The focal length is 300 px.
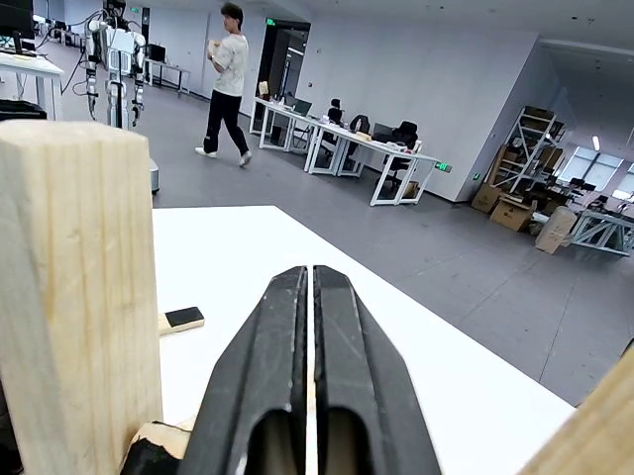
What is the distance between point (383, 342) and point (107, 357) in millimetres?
86

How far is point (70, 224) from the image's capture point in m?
0.07

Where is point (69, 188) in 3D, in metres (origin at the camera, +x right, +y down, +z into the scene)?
(-0.059, -0.017, 0.074)

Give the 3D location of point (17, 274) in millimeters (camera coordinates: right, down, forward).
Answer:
(-72, 4, 73)

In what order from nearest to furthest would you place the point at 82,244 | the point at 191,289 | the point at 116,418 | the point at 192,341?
the point at 82,244, the point at 116,418, the point at 192,341, the point at 191,289

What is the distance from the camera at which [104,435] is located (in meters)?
0.10

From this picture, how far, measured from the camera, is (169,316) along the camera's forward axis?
33.0 cm

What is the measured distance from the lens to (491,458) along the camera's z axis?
29.8 cm

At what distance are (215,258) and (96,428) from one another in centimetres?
38.9

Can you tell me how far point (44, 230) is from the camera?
70mm

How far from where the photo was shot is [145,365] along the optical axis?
0.368 ft

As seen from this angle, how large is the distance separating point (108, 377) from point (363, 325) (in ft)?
0.28

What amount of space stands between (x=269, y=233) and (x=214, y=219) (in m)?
0.11

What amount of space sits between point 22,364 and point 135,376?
3.3 cm

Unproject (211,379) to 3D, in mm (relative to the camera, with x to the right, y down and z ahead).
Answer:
(-21, 25, 61)

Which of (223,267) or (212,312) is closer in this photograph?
(212,312)

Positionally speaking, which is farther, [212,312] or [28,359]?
[212,312]

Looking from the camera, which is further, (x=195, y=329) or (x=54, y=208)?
(x=195, y=329)

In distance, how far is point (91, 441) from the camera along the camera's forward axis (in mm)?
94

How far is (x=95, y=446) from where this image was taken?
0.10 metres

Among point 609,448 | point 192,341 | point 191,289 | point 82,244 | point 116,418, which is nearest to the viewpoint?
point 609,448

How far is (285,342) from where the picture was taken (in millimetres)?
66
